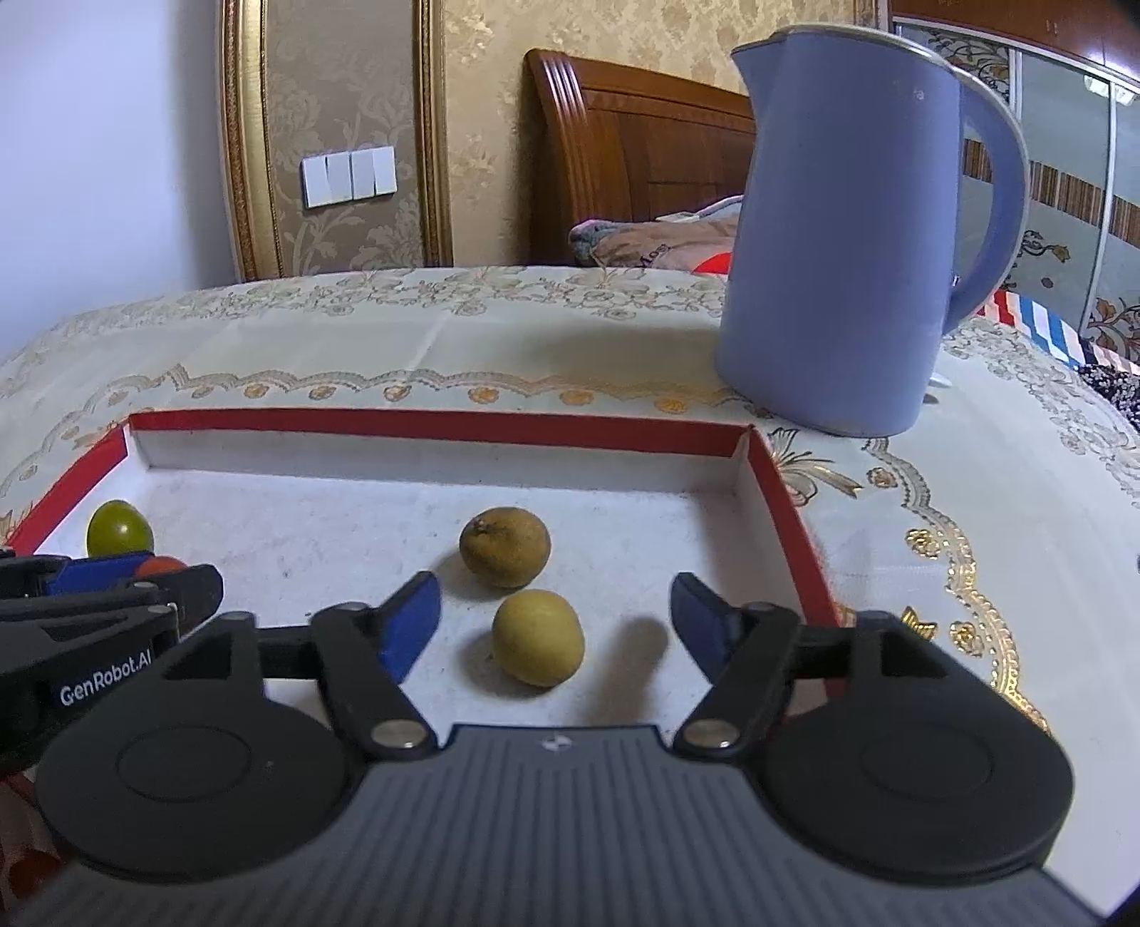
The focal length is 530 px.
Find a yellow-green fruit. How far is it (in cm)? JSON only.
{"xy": [536, 632], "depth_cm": 14.4}
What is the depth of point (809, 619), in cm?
14.4
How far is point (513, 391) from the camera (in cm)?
30.9
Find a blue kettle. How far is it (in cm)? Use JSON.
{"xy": [845, 294], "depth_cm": 24.7}
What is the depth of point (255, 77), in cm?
59.2
